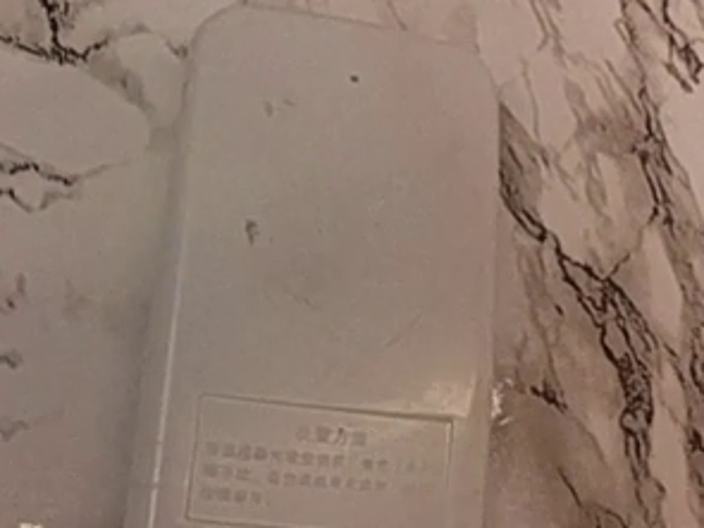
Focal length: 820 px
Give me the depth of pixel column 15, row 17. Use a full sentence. The estimated depth of pixel column 15, row 17 from the camera is 5.4 inches.
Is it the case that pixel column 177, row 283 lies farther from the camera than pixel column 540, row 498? no
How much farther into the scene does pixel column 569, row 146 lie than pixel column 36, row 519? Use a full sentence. From the camera, pixel column 569, row 146 is more distant than pixel column 36, row 519 by 1.7 inches.
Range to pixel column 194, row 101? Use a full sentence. From where the picture was taken, pixel column 194, row 101 is about 4.9 inches away.
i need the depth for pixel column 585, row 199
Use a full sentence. Measured from the camera, pixel column 585, row 199 is 6.3 inches away.
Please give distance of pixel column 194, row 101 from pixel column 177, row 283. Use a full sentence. The real-world distance between pixel column 194, row 101 and pixel column 177, row 283 is approximately 1.1 inches.
